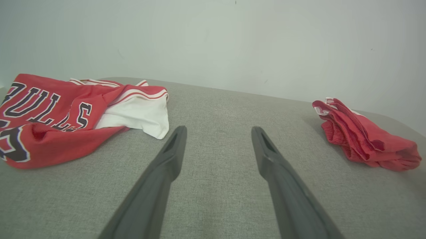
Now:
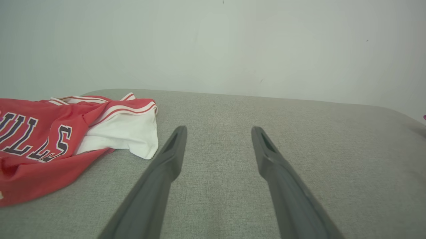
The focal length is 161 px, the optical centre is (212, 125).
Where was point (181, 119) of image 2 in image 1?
[190, 108]
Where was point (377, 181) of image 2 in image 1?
[368, 176]
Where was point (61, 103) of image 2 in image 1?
[81, 84]
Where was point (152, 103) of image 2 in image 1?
[164, 90]
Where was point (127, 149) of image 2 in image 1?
[141, 129]
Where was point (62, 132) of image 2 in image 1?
[82, 108]
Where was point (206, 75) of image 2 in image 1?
[213, 71]
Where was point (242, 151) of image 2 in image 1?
[245, 140]
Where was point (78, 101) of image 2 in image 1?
[95, 83]
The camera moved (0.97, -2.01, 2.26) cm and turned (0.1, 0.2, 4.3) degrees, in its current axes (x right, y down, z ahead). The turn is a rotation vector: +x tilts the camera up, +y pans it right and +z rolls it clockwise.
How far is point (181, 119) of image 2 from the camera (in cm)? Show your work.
In image 1: (190, 108)
Lens distortion: small
Without the rotation = (190, 108) rotated by (-0.1, -0.2, -4.3) degrees = (188, 110)
Disparity in y = 110 − 119 = -9 px, too small to triangulate
Estimated depth ≈ 31.7 cm
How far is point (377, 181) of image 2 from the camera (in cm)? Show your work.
In image 1: (368, 176)
Lens distortion: too large to triangulate
Estimated depth ≈ 23.2 cm
